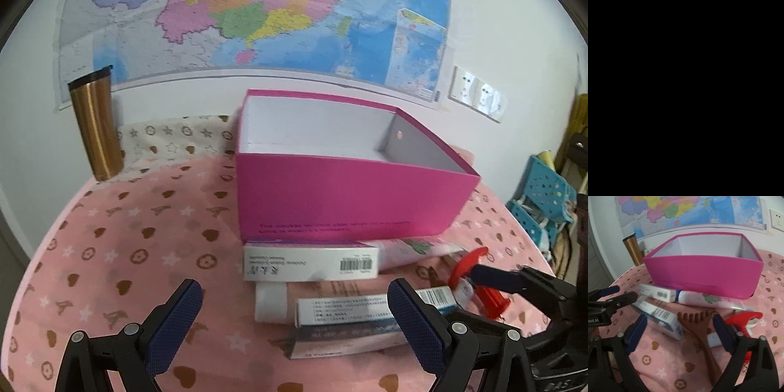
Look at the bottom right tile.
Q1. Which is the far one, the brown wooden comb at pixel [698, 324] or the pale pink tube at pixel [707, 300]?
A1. The pale pink tube.

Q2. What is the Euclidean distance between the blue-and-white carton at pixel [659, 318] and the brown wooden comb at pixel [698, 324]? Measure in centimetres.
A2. About 6.2 cm.

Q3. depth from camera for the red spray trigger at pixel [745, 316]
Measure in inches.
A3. About 5.3 in.

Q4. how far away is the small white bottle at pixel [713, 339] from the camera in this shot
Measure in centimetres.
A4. About 13.4 cm.

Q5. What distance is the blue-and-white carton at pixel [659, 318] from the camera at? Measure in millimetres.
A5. About 128 mm.

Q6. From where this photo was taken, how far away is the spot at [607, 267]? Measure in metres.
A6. About 0.960 m.

